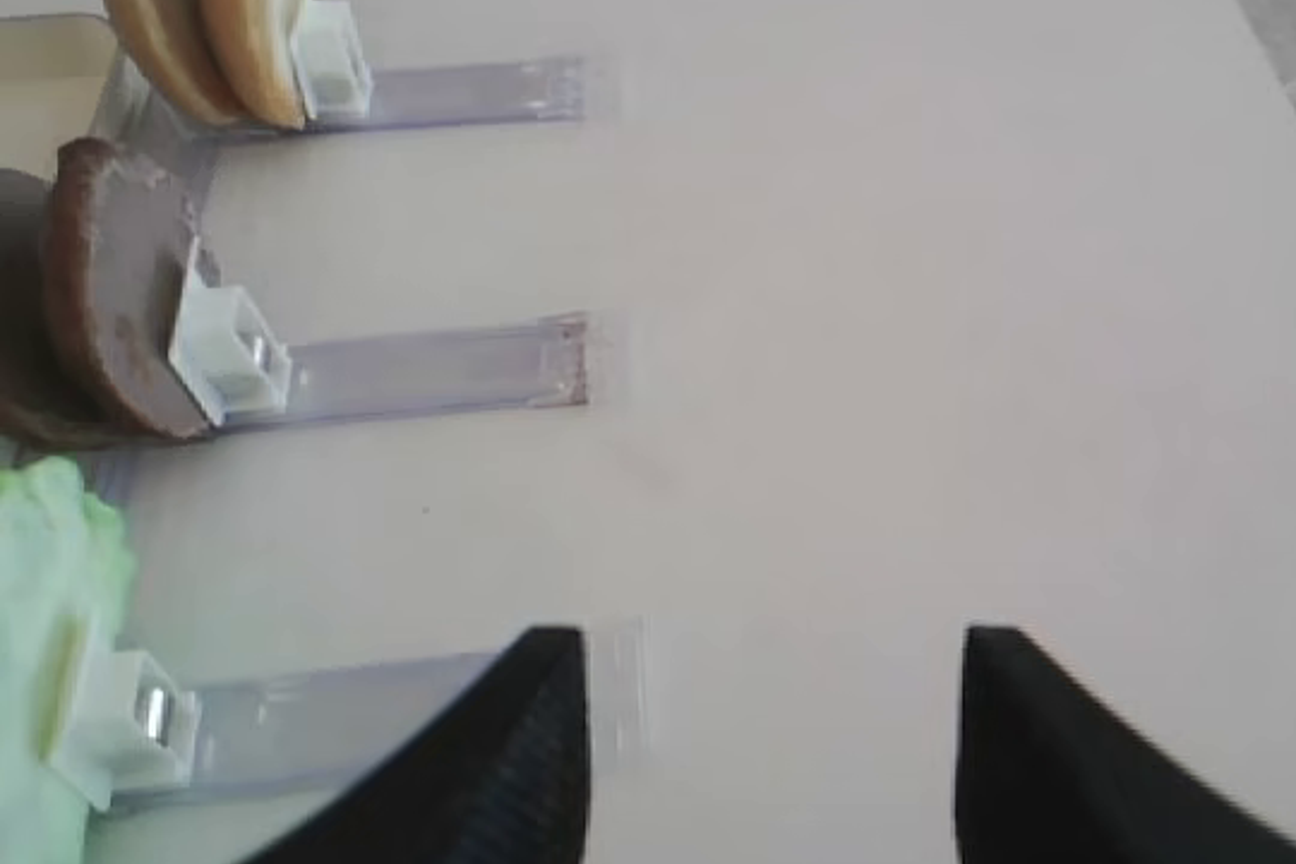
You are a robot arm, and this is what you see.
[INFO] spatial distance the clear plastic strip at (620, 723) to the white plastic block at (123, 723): 126 millimetres
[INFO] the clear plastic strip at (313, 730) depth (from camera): 336 millimetres
